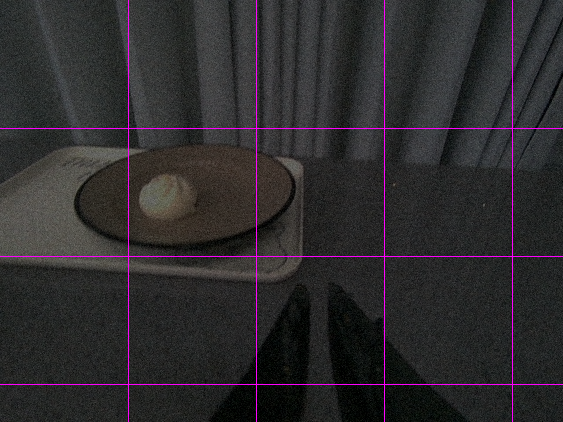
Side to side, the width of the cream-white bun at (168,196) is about 6 cm.
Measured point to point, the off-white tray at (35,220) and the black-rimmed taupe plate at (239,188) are 24 cm apart.
